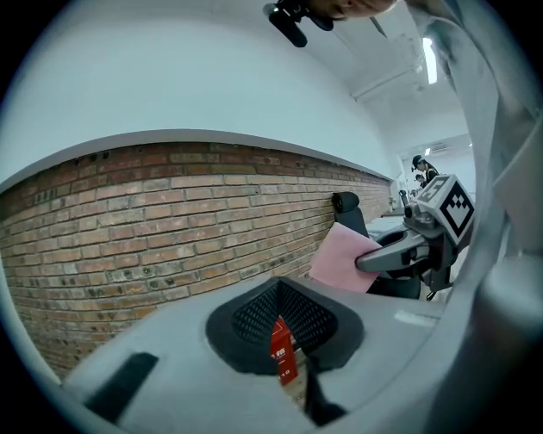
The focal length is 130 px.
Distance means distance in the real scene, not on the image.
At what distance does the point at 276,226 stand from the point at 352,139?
3.886ft

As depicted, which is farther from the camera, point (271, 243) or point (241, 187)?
point (271, 243)

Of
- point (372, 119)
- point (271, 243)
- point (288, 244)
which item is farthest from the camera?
point (372, 119)

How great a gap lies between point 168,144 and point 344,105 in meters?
1.752

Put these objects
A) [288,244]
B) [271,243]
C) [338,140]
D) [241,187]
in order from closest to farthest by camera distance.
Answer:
[241,187], [271,243], [288,244], [338,140]

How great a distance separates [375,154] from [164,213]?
2.369 m

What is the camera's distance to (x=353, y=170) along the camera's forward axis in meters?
1.302

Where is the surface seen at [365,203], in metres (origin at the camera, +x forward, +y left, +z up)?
(1.416, -1.186, 0.168)

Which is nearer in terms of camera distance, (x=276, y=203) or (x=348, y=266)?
(x=348, y=266)

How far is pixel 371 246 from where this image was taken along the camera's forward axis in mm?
165

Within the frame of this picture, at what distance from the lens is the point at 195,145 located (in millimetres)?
518

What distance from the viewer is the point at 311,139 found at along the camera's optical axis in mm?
721

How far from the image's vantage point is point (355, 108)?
1319 millimetres

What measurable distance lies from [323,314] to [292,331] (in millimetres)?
45

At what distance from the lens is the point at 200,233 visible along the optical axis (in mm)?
523

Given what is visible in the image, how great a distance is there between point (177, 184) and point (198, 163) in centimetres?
13.8

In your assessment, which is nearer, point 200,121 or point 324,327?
point 324,327

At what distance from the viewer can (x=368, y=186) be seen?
1.521 meters

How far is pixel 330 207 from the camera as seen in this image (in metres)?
0.995

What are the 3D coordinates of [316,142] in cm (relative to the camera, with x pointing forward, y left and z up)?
(74.7, -29.1, 48.4)

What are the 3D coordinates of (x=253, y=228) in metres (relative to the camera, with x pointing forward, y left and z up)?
(0.652, 0.090, -0.059)

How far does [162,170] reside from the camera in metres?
0.446

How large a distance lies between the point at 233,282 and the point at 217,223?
291mm
